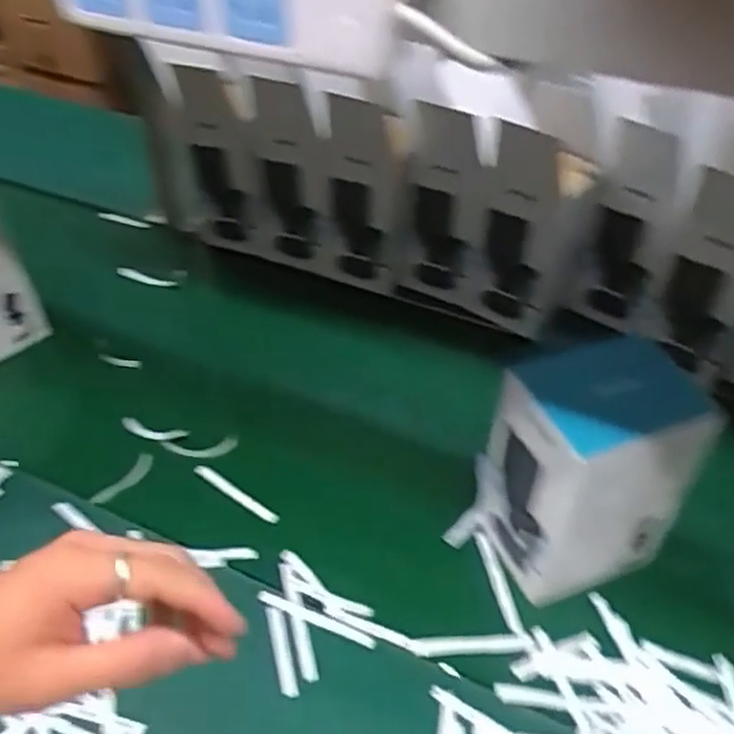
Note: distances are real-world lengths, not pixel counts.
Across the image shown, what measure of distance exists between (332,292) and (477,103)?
1.285 feet

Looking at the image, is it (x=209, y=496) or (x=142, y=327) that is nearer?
(x=209, y=496)

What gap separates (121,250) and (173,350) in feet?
0.745

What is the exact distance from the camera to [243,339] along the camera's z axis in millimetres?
1091

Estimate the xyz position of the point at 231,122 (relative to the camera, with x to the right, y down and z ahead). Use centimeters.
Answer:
(-19.8, -35.6, 101.7)

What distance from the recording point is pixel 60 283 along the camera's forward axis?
1.122 meters

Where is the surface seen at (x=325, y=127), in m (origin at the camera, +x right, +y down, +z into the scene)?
(-0.056, -0.325, 0.947)

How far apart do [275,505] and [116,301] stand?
20.05 inches

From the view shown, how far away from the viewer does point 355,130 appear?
932 millimetres

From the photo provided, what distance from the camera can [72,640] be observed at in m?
0.311

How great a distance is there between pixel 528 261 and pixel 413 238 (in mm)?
175

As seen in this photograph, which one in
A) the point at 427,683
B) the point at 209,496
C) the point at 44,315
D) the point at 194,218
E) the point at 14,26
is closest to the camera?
the point at 427,683

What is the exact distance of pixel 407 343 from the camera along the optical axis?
1047mm

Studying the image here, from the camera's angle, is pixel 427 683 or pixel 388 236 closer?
pixel 427 683

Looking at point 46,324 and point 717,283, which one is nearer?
point 717,283

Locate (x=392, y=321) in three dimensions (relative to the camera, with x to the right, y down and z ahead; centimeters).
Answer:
(3.9, -6.9, 106.7)

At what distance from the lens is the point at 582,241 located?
96.3 cm

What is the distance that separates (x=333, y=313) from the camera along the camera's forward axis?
1091mm

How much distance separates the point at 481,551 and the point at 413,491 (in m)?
0.100

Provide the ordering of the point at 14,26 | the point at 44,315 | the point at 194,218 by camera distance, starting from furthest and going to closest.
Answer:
1. the point at 14,26
2. the point at 194,218
3. the point at 44,315

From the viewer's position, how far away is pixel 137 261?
3.672 feet

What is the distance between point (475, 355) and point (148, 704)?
607mm

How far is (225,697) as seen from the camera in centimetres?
64.4
